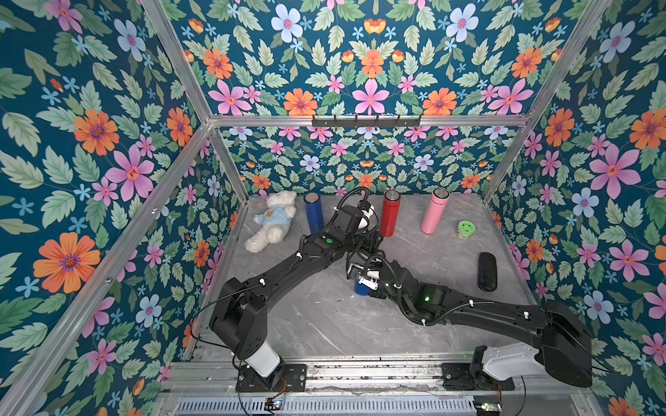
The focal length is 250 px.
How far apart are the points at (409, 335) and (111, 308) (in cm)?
80.8
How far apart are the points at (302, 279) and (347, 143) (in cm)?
67.6
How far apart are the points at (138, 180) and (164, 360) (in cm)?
53.4
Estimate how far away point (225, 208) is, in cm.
112.9
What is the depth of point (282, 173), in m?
1.157
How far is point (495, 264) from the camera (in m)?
0.961
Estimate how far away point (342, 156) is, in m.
1.097
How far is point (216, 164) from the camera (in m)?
1.049
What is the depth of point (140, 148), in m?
0.681
